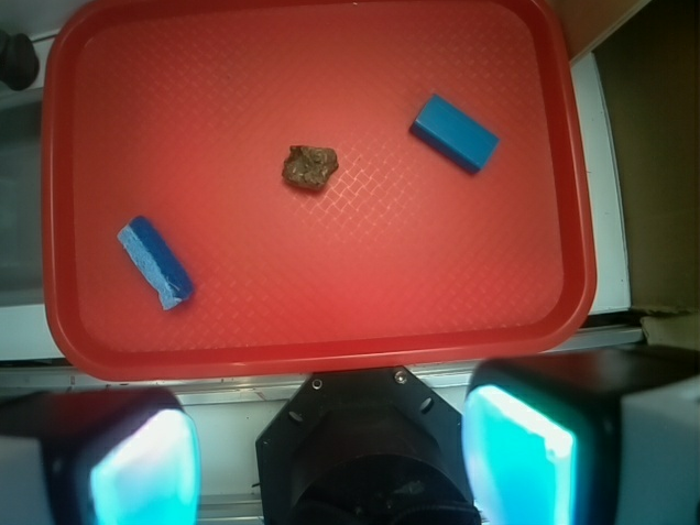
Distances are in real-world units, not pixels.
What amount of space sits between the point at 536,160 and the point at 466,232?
88 millimetres

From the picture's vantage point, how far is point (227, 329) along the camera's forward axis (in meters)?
0.283

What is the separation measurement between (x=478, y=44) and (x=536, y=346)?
25.5 cm

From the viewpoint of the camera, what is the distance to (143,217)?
0.918 ft

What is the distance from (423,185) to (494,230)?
6.9 cm

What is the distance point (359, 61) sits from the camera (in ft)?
0.986

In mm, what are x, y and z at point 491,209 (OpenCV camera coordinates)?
(116, -43, 301)

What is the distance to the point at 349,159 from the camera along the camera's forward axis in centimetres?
29.6

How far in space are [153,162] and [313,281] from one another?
16.4cm

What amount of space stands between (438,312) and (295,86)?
0.219 metres

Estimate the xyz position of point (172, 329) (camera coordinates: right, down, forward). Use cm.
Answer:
(-14.2, 5.4, 28.1)

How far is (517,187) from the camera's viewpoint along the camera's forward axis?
0.994ft

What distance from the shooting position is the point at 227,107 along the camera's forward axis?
29.3 centimetres

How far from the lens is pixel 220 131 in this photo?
0.291 metres

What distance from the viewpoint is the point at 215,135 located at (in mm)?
291

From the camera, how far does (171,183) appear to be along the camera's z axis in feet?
0.942

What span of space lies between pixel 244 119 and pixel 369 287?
0.171 metres

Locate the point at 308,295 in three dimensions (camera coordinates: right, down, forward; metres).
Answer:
(-0.033, 0.026, 0.288)
